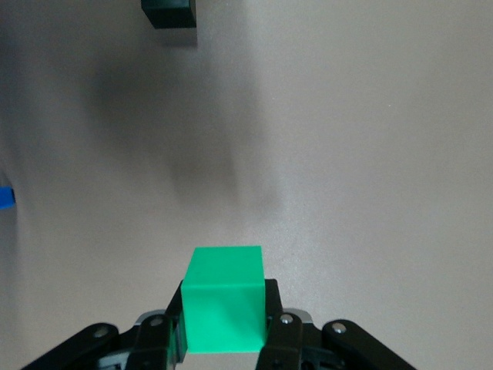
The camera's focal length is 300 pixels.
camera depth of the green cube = 5 inches.
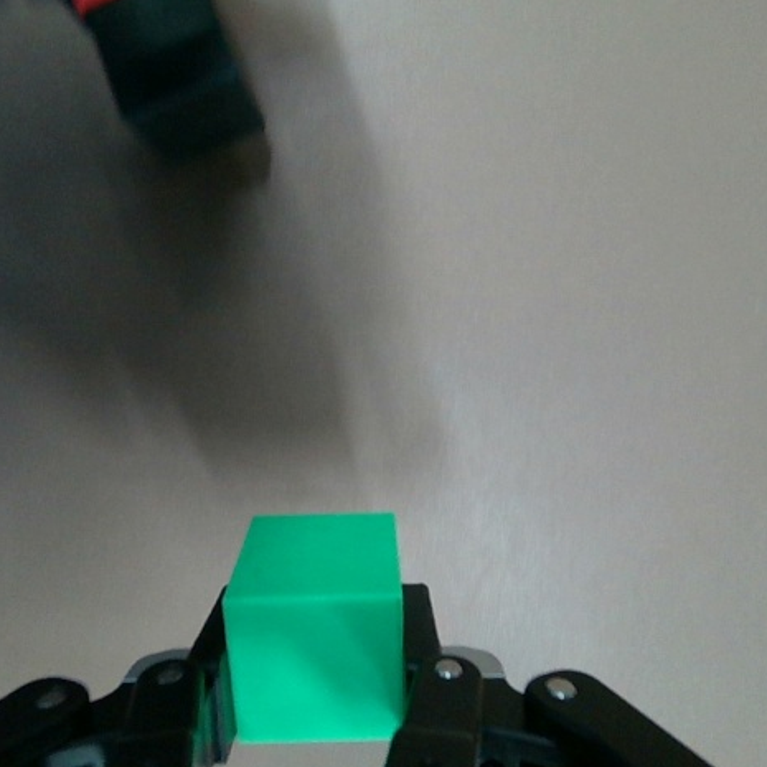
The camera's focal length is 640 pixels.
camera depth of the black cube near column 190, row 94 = 7 inches.
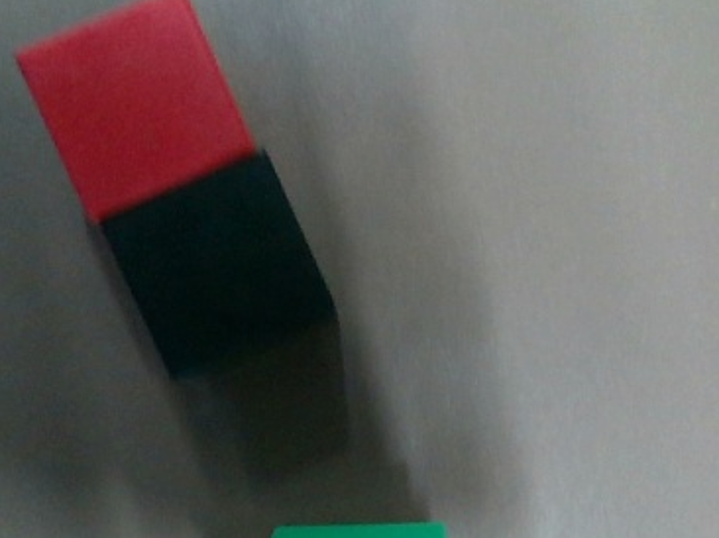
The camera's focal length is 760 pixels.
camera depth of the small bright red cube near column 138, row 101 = 5 inches.
